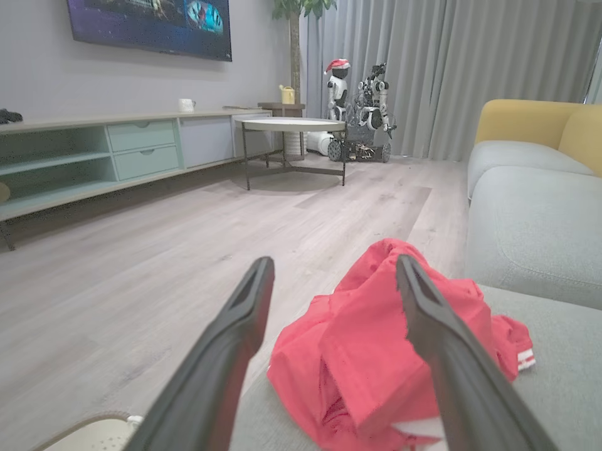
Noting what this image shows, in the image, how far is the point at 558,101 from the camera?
2.800 meters

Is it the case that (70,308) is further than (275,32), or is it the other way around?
(275,32)

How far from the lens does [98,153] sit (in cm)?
167.4

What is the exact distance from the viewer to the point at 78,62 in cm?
176.6

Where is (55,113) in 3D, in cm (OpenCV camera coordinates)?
(-128.8, -59.2, 171.8)

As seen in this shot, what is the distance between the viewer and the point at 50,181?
176.0 cm

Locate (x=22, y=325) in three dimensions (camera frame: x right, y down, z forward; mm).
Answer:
(-817, 294, 933)

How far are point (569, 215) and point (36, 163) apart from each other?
2.021 metres

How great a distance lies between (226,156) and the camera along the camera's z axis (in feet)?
8.025

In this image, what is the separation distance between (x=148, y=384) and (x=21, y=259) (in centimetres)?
101.9

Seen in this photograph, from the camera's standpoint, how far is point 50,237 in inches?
60.34

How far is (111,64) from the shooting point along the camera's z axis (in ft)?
6.281

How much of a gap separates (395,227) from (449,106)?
246.2 cm

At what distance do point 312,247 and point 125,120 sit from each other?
120.7 centimetres

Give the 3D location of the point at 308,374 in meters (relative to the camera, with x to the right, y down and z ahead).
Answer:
(0.007, 0.125, 0.251)

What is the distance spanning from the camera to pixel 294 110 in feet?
10.033

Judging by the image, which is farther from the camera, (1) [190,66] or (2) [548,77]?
(2) [548,77]

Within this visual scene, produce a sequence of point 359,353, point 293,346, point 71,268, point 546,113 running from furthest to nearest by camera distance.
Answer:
point 546,113 → point 71,268 → point 293,346 → point 359,353

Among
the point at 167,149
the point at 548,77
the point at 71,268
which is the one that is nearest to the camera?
the point at 71,268

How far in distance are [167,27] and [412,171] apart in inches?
88.48

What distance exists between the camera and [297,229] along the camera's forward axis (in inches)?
61.89

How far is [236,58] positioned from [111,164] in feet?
5.411
